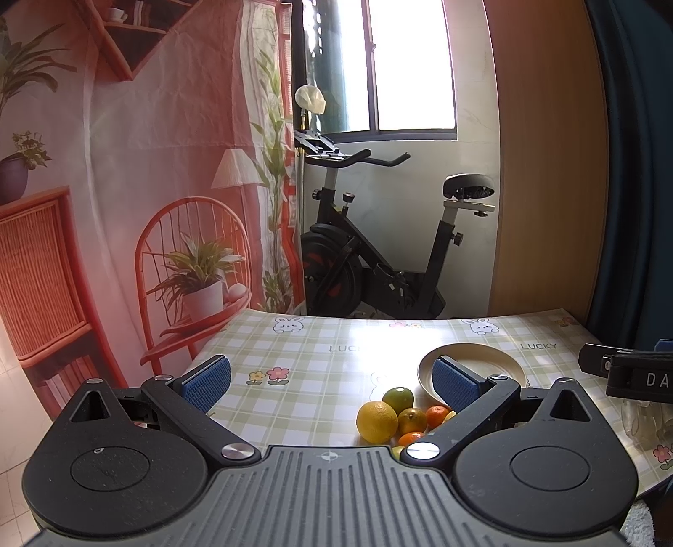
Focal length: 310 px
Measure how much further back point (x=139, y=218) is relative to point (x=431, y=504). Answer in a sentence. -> Along the depth axis, point (x=139, y=218) lies beyond point (x=431, y=504) by 0.573 m.
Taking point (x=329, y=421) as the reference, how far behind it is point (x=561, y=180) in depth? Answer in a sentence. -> Seen from the camera, point (x=561, y=180) lies further off than point (x=329, y=421) by about 0.169 m.
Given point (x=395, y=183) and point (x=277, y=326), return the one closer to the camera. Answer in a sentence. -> In this photo, of point (x=395, y=183) and point (x=277, y=326), the one closer to the camera is point (x=277, y=326).
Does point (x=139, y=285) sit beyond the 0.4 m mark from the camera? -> yes
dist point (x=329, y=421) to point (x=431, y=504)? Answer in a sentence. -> The distance separating point (x=329, y=421) and point (x=431, y=504) is roughly 0.426 m.
